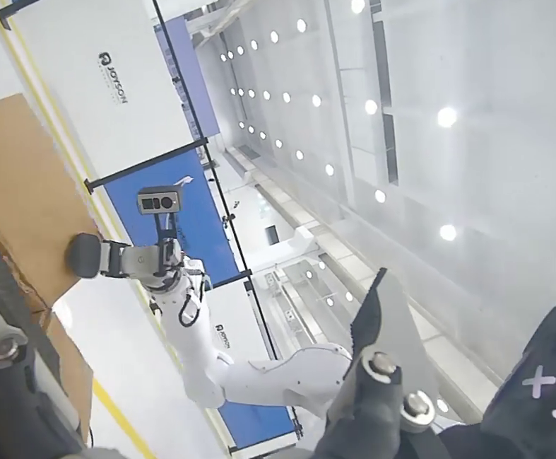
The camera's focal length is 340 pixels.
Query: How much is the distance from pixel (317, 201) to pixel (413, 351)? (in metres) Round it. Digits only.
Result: 7.7
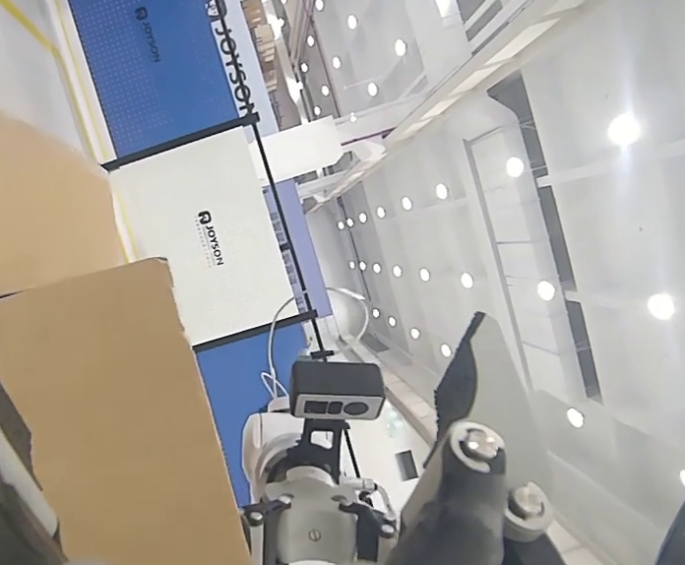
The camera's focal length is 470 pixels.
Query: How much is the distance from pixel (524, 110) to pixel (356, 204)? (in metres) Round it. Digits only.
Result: 2.7
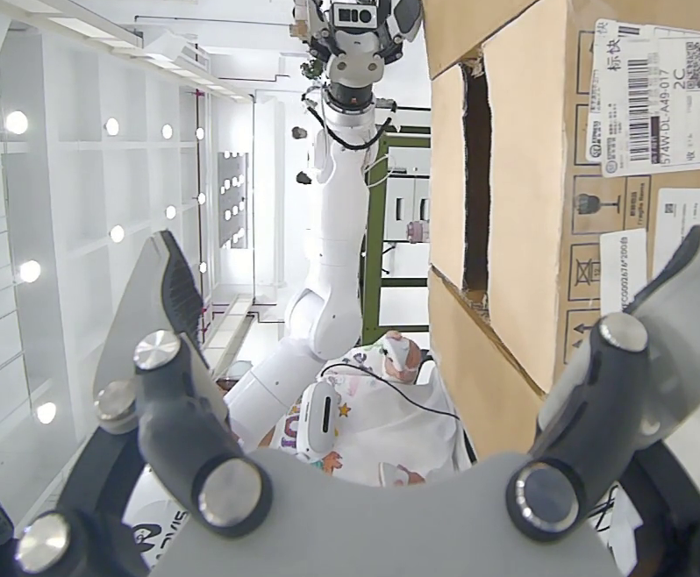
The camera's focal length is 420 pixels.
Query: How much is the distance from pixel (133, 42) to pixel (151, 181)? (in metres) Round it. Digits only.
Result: 2.1
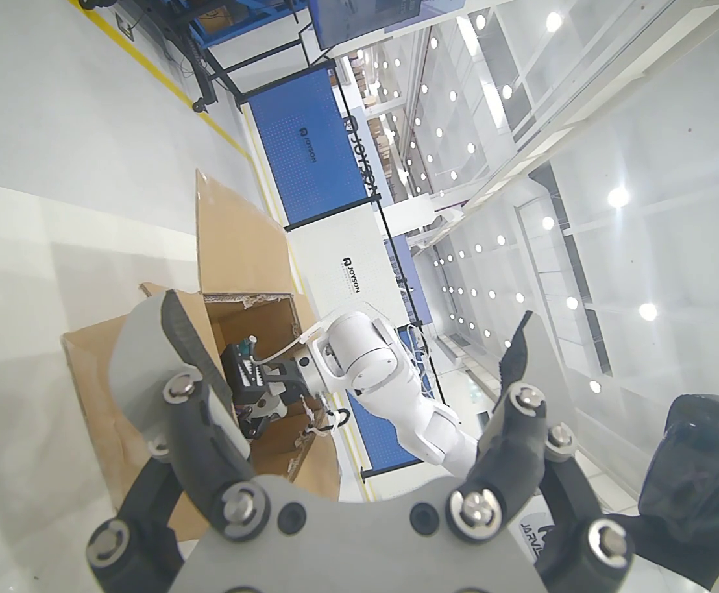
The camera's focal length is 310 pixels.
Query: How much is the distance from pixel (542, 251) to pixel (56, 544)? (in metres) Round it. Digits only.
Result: 6.5
